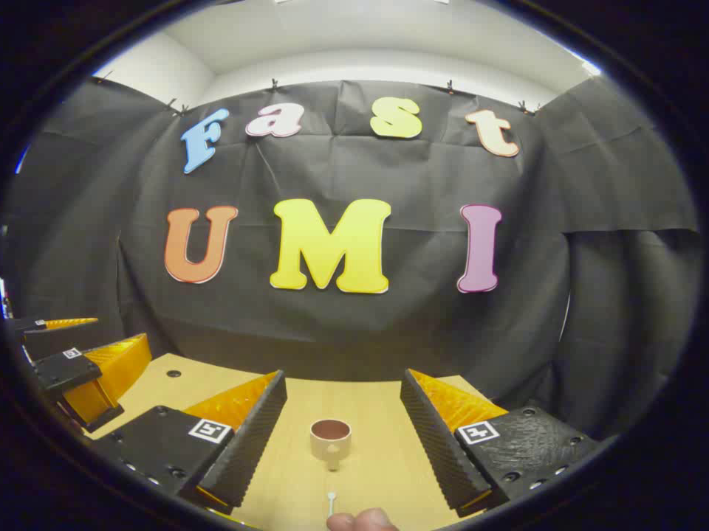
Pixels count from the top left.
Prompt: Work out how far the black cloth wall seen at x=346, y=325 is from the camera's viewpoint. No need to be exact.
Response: Approximately 73 cm.

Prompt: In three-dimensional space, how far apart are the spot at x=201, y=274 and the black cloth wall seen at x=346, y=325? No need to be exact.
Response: Approximately 53 cm.

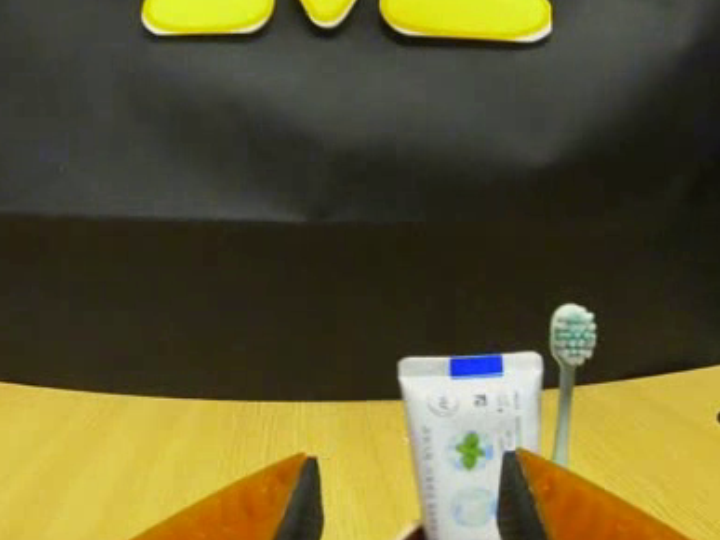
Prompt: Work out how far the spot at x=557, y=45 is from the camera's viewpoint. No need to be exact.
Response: Approximately 42 cm.

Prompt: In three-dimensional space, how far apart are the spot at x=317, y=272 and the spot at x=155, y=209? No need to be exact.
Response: Approximately 13 cm.

